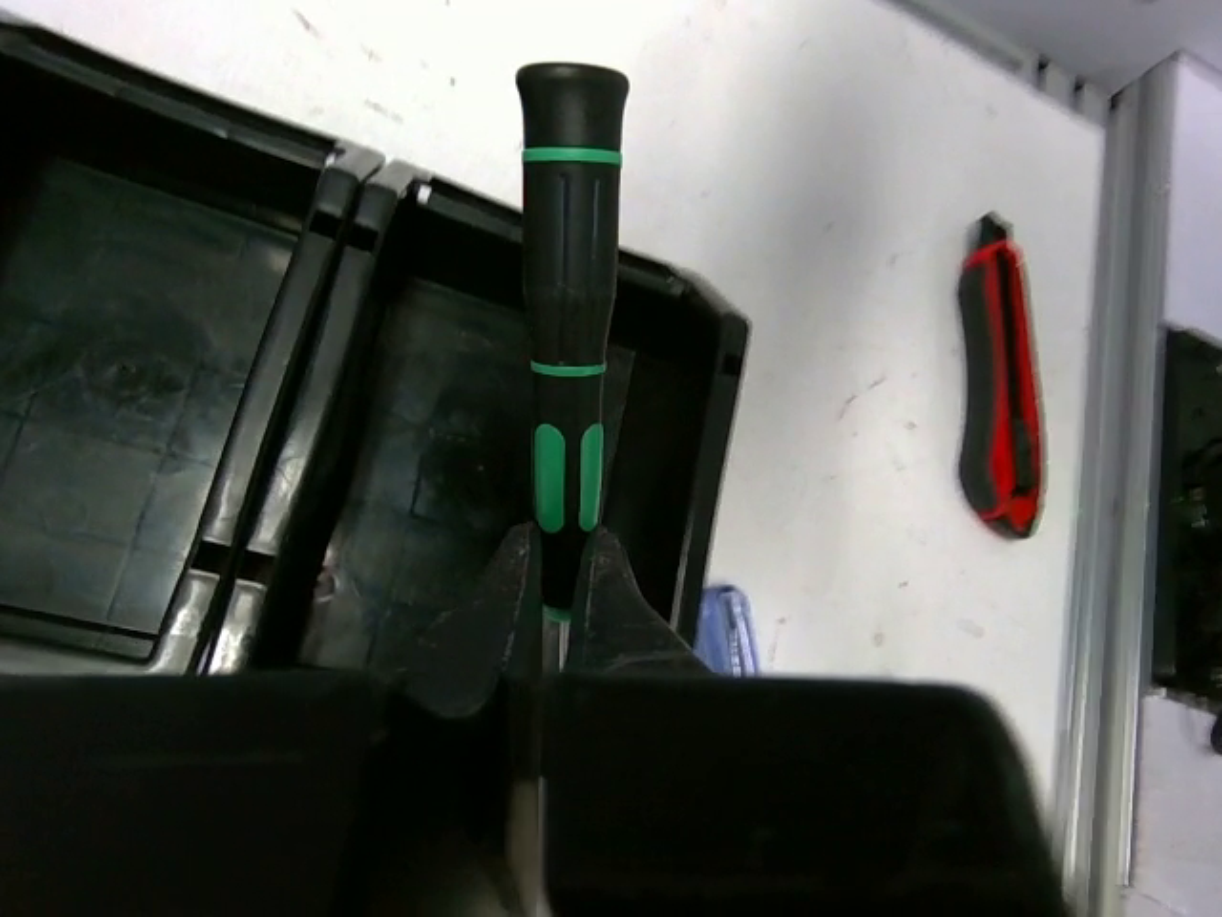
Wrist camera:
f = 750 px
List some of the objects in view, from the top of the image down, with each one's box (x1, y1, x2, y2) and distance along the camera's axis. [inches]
- black plastic bin: [0, 27, 380, 672], 10.0 in
- black plastic bin: [235, 164, 748, 674], 10.5 in
- red black utility knife: [959, 214, 1043, 537], 13.3 in
- blue plastic object: [695, 585, 760, 676], 11.1 in

